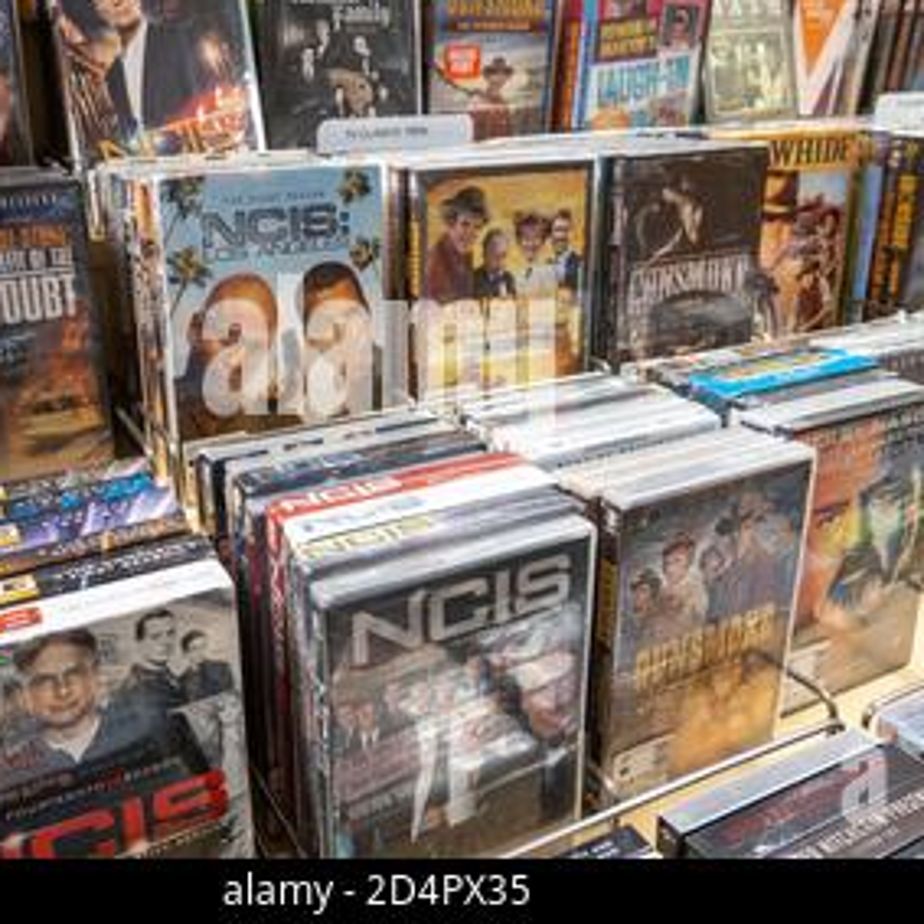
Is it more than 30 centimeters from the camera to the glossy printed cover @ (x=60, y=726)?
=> yes
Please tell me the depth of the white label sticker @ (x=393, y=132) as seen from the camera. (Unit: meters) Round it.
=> 0.66 meters
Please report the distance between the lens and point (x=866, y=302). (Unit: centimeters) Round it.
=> 76 centimeters
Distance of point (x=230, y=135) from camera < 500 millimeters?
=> no
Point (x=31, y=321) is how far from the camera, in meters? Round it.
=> 0.59 meters
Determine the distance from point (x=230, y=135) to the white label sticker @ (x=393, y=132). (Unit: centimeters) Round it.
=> 10 centimeters
